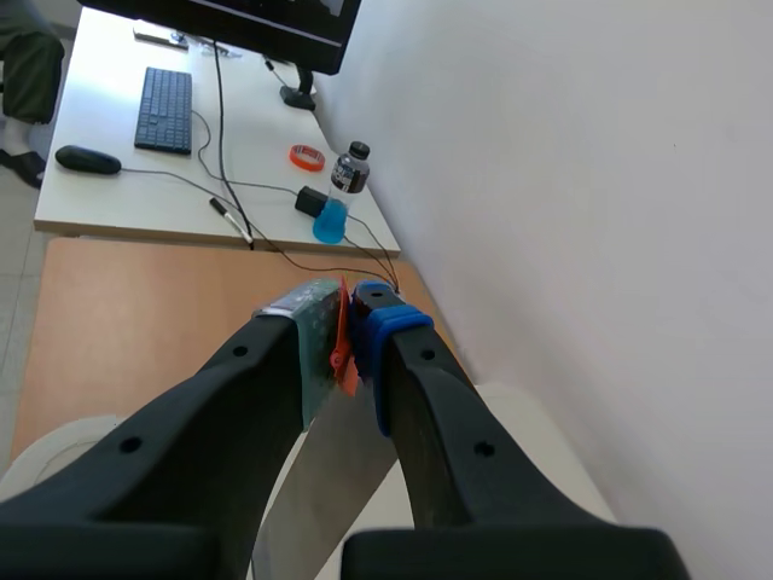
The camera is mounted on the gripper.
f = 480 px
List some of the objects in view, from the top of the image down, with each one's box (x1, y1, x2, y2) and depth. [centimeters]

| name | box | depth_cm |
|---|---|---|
| black monitor | [80, 0, 361, 75] | 118.2 |
| black keyboard | [135, 68, 192, 155] | 109.4 |
| plastic bottle | [313, 141, 371, 244] | 90.3 |
| black computer mouse | [56, 145, 122, 175] | 85.2 |
| black power adapter | [295, 186, 329, 219] | 102.9 |

